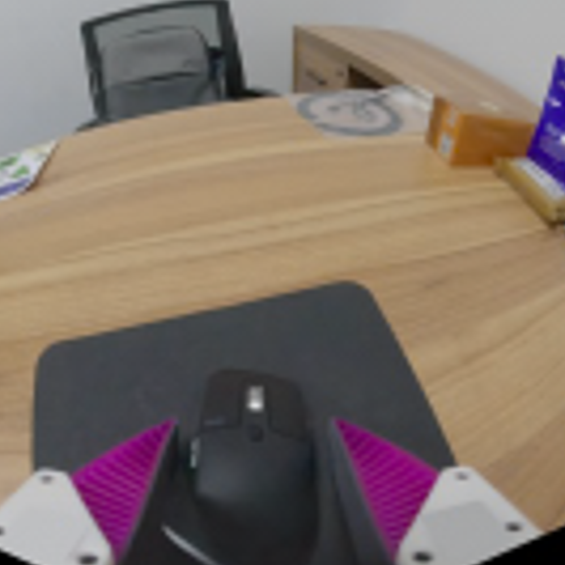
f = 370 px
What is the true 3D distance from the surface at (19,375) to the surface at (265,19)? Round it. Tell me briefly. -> Close to 1.62 m.
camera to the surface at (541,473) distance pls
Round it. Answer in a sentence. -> It's roughly 0.18 m from the lens.
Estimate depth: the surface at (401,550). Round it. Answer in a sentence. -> The depth is 0.07 m.
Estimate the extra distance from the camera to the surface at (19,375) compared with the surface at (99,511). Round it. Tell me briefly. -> 0.13 m, approximately.
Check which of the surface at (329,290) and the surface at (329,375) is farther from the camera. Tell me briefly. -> The surface at (329,290), by depth.
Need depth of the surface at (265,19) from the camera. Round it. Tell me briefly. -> Close to 1.30 m.
